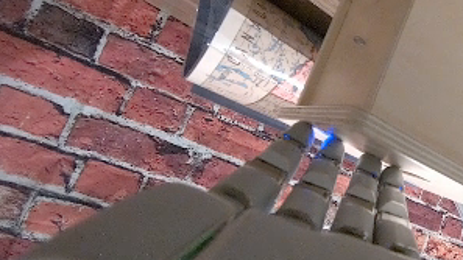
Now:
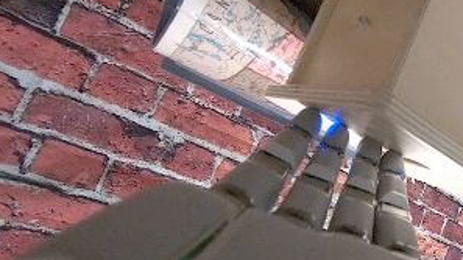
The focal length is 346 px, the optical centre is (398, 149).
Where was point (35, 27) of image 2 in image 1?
[76, 57]
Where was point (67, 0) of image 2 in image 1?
[104, 31]
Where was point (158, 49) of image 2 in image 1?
[190, 78]
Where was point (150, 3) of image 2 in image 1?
[178, 29]
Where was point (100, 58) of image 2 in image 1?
[134, 82]
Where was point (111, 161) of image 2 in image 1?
[146, 178]
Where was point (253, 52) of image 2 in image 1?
[276, 78]
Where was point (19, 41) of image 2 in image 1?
[63, 71]
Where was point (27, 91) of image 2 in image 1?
[70, 116]
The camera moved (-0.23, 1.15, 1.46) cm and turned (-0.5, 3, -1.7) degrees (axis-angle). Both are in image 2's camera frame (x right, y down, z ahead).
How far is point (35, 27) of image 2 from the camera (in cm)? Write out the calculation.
In image 1: (76, 57)
Lens distortion: small, but non-square pixels can throw off triangulation
Depth ≈ 53.0 cm
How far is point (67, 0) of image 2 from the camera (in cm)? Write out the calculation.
In image 1: (104, 31)
Lens distortion: small, but non-square pixels can throw off triangulation
Depth ≈ 54.5 cm
